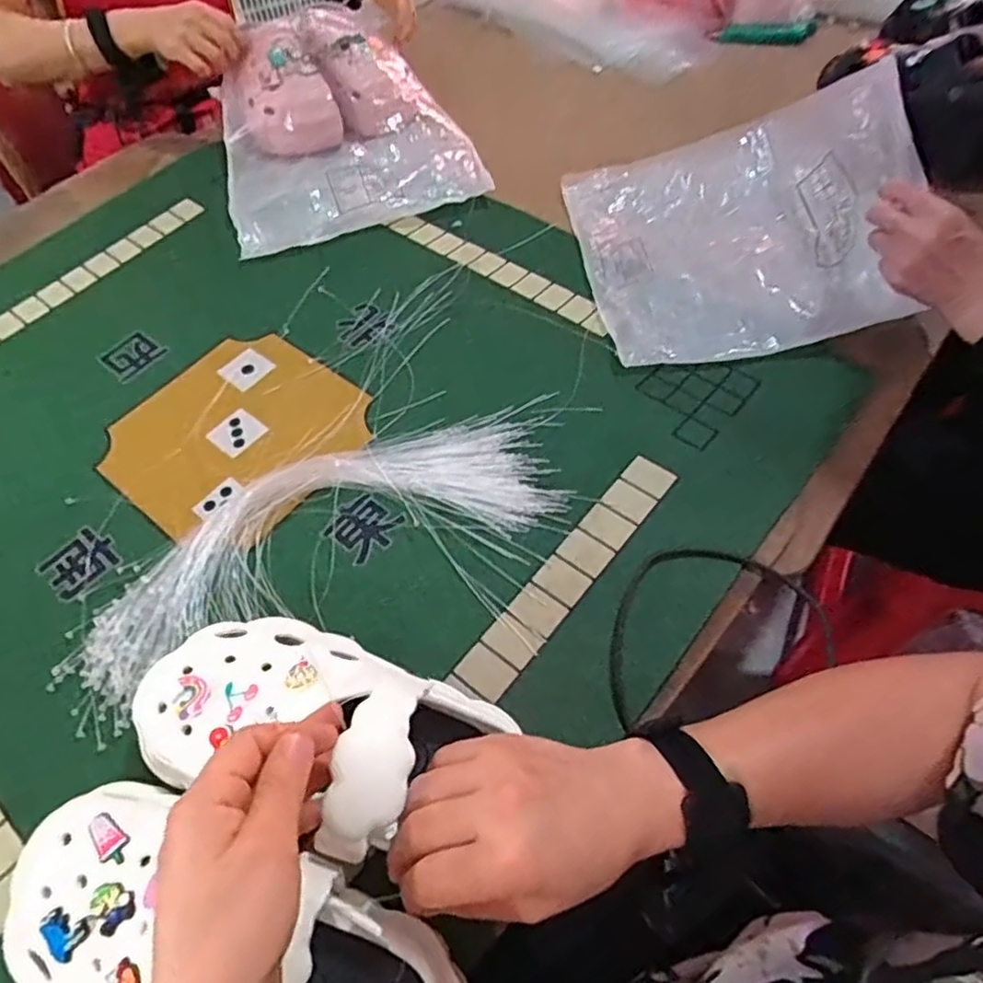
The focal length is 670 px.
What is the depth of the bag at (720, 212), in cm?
68.6
